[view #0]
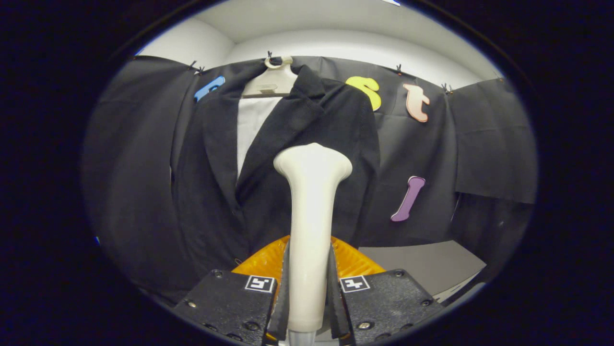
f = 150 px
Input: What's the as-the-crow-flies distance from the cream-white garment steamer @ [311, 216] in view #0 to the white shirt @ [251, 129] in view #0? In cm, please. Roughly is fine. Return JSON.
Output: {"result_cm": 21}
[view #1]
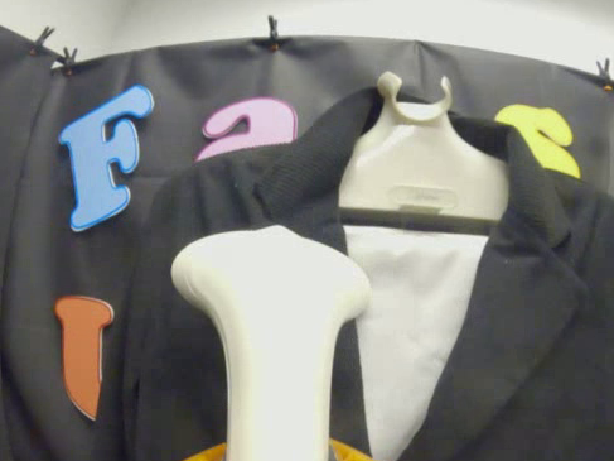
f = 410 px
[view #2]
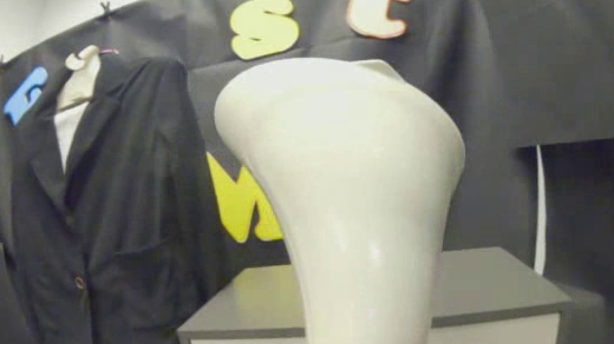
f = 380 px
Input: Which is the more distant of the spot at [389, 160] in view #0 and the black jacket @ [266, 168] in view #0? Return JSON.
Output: {"result": "spot at [389, 160] in view #0"}
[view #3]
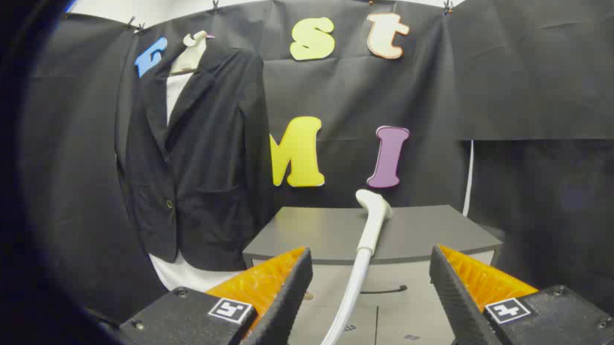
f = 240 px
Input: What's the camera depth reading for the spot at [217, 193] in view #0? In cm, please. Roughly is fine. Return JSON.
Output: {"result_cm": 23}
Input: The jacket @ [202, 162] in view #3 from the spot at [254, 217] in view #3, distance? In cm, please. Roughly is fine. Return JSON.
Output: {"result_cm": 20}
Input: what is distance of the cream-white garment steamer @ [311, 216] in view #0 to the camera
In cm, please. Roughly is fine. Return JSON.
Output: {"result_cm": 12}
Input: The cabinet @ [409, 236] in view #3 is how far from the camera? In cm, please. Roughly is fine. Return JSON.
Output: {"result_cm": 48}
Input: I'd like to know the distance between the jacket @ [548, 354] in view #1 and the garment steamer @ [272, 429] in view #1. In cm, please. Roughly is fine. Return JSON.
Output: {"result_cm": 19}
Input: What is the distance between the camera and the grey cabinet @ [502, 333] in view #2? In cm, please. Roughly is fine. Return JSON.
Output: {"result_cm": 38}
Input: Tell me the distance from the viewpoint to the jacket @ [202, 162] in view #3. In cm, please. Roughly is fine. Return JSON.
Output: {"result_cm": 52}
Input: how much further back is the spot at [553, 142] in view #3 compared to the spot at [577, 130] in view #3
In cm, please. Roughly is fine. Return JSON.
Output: {"result_cm": 14}
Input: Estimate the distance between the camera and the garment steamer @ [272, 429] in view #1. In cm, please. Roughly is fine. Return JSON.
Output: {"result_cm": 11}
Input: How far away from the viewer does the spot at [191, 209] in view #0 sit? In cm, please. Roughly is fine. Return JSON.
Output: {"result_cm": 24}
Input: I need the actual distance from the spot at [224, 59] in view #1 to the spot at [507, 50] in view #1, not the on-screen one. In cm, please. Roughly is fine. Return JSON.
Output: {"result_cm": 70}
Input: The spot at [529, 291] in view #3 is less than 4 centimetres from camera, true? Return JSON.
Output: {"result": false}
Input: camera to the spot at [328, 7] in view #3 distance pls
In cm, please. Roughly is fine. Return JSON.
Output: {"result_cm": 86}
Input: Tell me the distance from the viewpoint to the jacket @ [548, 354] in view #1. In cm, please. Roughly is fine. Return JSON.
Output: {"result_cm": 20}
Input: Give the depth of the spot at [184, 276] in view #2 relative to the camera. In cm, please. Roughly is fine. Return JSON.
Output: {"result_cm": 59}
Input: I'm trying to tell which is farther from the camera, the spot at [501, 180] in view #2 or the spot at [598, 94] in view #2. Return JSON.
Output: {"result": "spot at [501, 180] in view #2"}
